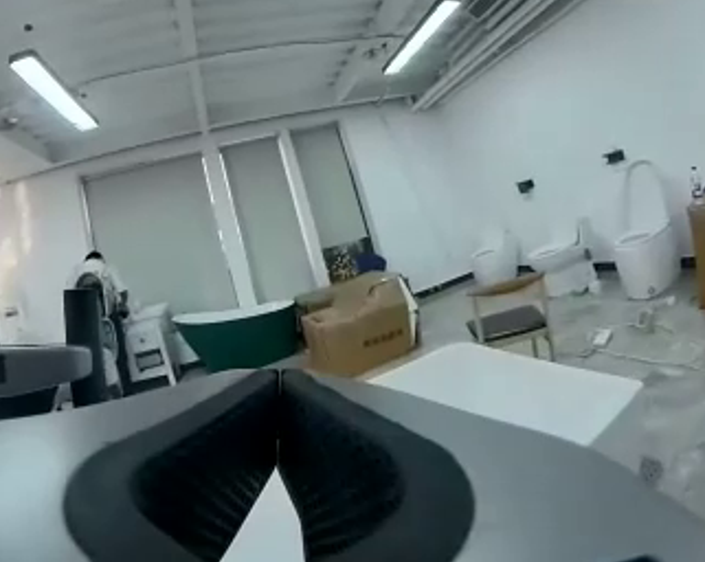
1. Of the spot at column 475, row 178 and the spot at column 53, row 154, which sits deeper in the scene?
The spot at column 475, row 178
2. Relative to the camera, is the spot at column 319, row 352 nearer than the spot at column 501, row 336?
No
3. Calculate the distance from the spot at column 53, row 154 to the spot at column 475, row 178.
5.47 m
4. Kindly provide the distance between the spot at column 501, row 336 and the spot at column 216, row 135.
3.76 m
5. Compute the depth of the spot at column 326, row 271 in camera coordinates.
4.24 m
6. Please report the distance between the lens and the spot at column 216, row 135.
3.67 m
